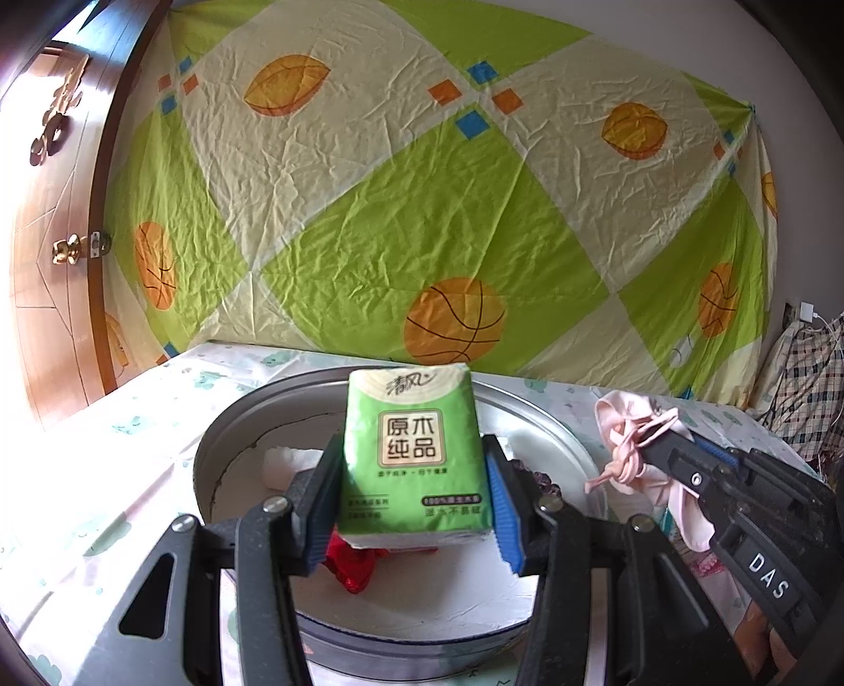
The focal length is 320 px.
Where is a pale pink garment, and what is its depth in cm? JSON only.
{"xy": [625, 415], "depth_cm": 13.1}
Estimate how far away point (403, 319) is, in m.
0.466
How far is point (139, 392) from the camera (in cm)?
31.3
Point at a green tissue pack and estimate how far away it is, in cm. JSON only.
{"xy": [414, 482], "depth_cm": 9.6}
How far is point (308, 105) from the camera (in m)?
0.349
